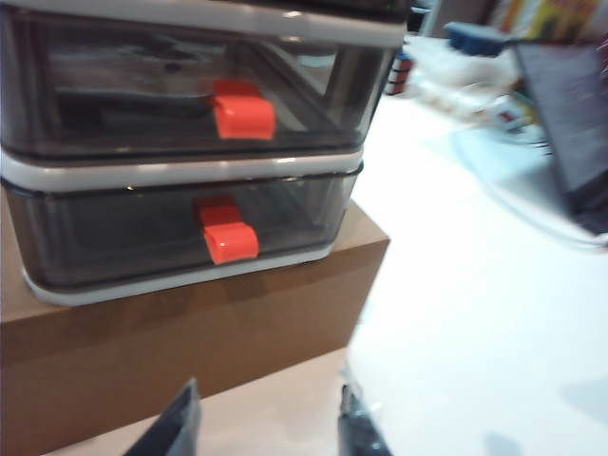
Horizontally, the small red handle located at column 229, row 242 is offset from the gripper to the left.
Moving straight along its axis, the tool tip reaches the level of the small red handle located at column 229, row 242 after 6.7 cm.
